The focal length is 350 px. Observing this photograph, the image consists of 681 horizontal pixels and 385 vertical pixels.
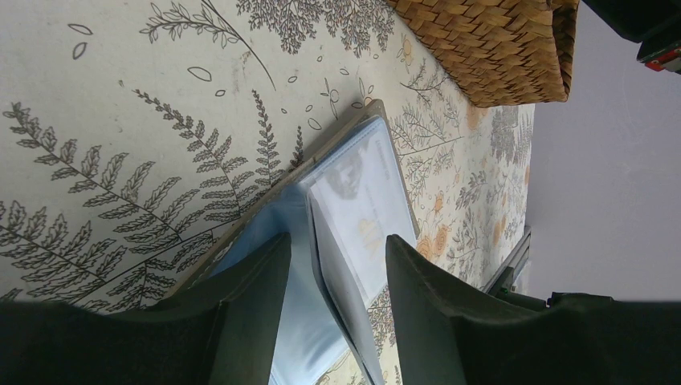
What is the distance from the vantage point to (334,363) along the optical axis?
0.651ft

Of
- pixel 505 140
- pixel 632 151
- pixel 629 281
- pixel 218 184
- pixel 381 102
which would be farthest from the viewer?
pixel 629 281

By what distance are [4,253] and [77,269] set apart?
0.02 meters

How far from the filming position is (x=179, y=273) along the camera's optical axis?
117 mm

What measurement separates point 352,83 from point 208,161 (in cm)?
9.4

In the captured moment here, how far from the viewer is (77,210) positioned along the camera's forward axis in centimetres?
9.2

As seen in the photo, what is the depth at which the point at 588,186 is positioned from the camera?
652mm

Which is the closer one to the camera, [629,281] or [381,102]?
[381,102]

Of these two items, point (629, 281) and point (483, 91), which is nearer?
point (483, 91)

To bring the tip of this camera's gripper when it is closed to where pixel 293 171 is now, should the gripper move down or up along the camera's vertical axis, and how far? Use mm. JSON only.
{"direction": "up", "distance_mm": 30}

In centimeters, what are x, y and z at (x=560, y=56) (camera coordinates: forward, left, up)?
(31.6, -20.1, 12.9)

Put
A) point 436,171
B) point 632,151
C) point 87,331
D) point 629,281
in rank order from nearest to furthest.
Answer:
1. point 87,331
2. point 436,171
3. point 632,151
4. point 629,281

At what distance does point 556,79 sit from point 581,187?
19.87 inches

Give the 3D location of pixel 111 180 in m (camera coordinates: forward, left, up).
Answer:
(0.097, 0.066, 0.005)

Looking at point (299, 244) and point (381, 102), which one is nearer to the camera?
point (299, 244)

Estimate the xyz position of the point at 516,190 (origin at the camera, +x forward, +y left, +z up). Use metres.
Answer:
(0.584, -0.297, 0.010)

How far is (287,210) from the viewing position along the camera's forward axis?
146mm

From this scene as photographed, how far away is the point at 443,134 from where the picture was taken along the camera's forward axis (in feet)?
0.96

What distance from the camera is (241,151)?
0.13m

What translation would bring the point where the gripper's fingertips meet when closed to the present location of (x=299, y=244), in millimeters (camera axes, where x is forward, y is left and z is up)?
(2, 16, -2)

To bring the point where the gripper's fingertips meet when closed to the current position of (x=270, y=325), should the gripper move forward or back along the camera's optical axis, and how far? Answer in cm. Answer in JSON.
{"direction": "back", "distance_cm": 3.8}

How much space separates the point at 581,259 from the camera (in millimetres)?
690

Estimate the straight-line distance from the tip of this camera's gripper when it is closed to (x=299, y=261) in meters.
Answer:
0.02

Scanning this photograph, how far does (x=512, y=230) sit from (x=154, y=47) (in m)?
0.61

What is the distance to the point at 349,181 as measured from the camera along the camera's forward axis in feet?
0.55

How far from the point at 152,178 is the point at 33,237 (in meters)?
0.03
